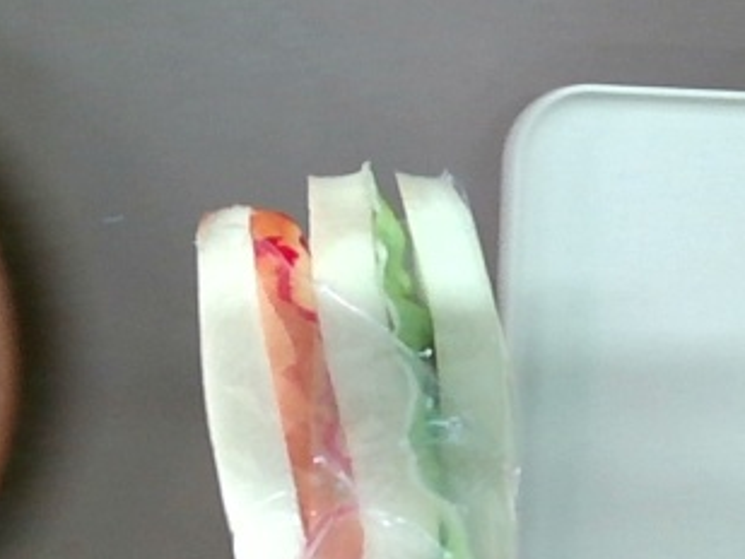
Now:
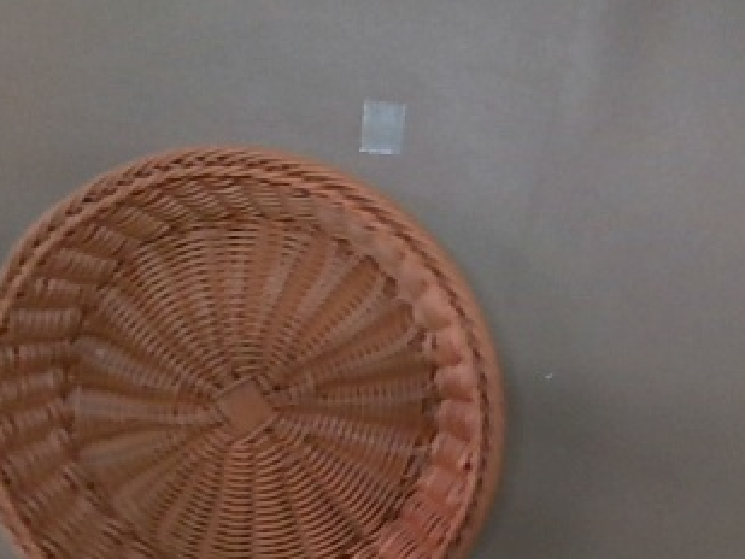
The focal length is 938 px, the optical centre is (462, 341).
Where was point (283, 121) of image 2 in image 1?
out of view
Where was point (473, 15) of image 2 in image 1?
out of view
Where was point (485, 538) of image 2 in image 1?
[82, 453]
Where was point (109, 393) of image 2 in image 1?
out of view
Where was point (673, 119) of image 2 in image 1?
out of view
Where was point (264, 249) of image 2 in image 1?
out of view
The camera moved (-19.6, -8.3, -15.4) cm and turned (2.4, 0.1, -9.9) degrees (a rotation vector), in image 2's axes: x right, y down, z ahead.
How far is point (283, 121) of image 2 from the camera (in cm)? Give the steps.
Same point in image 1: out of view, so can't triangulate
Estimated depth ≈ 54.2 cm
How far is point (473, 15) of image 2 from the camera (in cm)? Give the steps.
Same point in image 1: out of view, so can't triangulate
Estimated depth ≈ 53.4 cm
